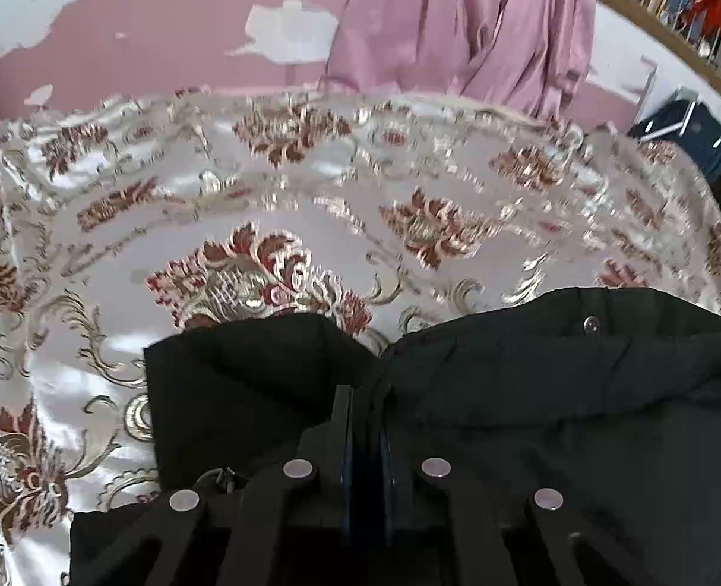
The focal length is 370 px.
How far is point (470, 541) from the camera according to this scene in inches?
2.10

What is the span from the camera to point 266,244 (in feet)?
1.113

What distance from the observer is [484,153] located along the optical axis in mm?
640

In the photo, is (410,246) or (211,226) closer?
(211,226)

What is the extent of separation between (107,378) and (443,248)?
399mm

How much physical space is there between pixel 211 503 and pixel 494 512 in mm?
61

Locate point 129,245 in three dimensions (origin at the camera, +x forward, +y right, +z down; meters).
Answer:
(0.308, -0.228, -0.049)

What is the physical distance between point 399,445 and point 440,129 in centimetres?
65.5

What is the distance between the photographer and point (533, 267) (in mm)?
396

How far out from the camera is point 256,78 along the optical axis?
772 mm

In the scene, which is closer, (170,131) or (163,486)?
(163,486)

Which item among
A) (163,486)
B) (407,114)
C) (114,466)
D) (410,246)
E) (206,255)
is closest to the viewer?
(163,486)

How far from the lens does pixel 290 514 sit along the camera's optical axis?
2.55 inches

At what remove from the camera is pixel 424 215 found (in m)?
0.514

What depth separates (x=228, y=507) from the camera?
0.217 feet

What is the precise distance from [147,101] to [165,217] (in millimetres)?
423

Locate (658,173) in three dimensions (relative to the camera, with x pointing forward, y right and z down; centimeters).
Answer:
(73.2, 83.1, -34.2)

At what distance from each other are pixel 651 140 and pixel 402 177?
91.7cm

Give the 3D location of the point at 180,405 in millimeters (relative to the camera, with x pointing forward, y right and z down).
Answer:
(192, -107, 66)

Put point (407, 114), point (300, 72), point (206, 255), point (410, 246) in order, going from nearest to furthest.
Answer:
point (206, 255), point (410, 246), point (407, 114), point (300, 72)

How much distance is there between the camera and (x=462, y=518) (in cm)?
6.0

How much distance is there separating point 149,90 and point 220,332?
0.870 m

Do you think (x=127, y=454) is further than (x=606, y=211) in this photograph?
No
